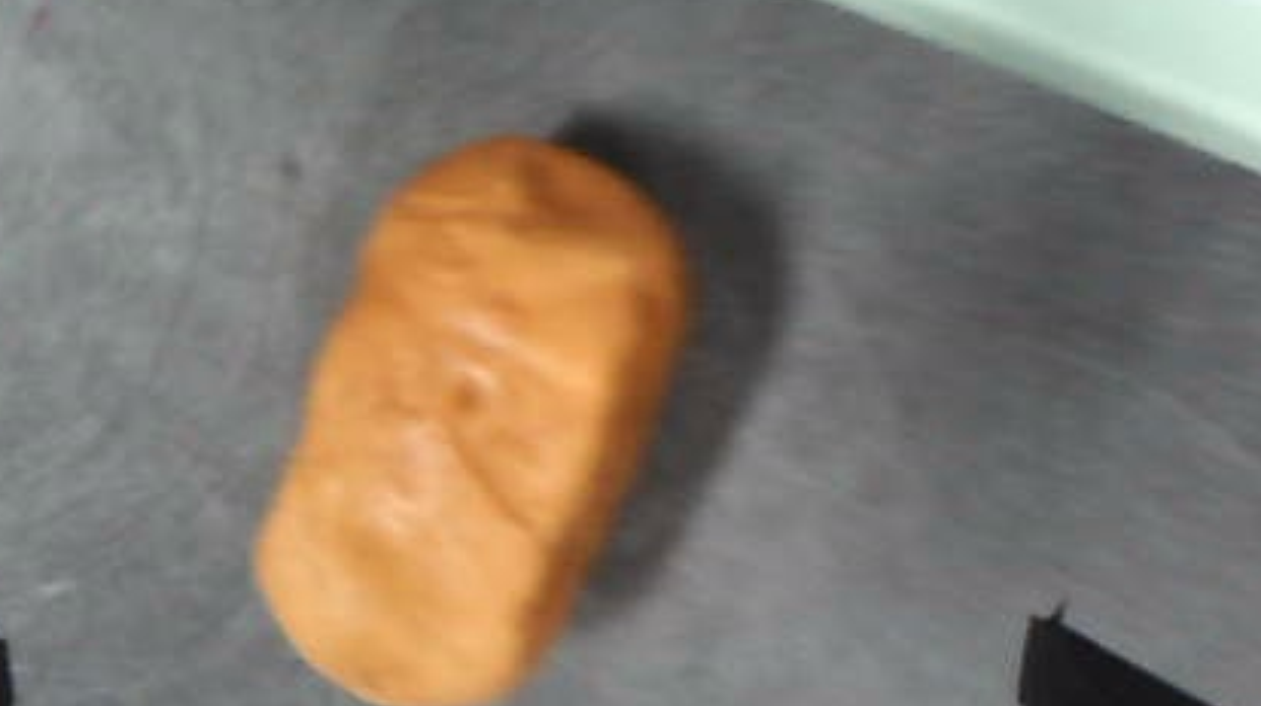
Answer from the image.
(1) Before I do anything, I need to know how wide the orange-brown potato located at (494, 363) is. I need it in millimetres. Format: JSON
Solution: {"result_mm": 50}
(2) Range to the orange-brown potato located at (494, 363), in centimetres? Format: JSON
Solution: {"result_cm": 19.8}
